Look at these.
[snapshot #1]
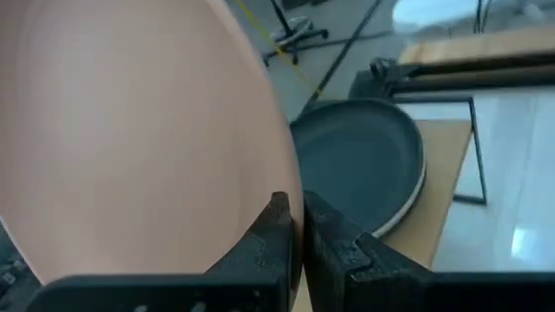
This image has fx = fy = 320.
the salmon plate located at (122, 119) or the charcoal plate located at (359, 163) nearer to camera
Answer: the salmon plate
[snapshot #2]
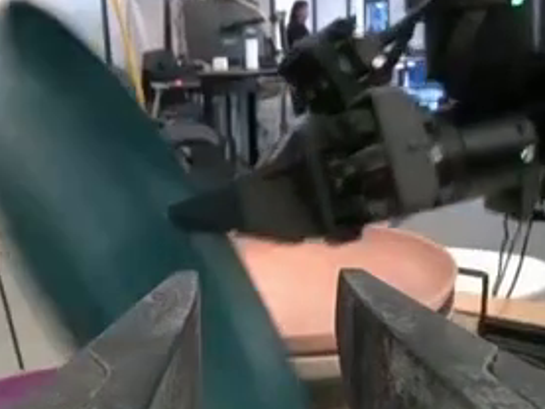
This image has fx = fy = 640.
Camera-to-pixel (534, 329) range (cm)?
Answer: ~73.0 cm
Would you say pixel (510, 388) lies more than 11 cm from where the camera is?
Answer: no
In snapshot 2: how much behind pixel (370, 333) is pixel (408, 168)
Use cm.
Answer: ~23.8 cm
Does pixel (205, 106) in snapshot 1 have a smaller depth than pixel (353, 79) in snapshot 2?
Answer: yes
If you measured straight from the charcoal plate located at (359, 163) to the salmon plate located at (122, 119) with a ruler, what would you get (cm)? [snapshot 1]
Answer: ~24.7 cm
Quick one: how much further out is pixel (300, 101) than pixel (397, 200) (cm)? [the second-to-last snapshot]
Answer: ~206.2 cm
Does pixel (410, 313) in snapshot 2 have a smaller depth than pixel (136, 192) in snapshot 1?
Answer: yes
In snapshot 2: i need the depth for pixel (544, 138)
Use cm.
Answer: ~37.9 cm
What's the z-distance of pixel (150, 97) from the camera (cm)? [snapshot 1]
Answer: ~13.3 cm
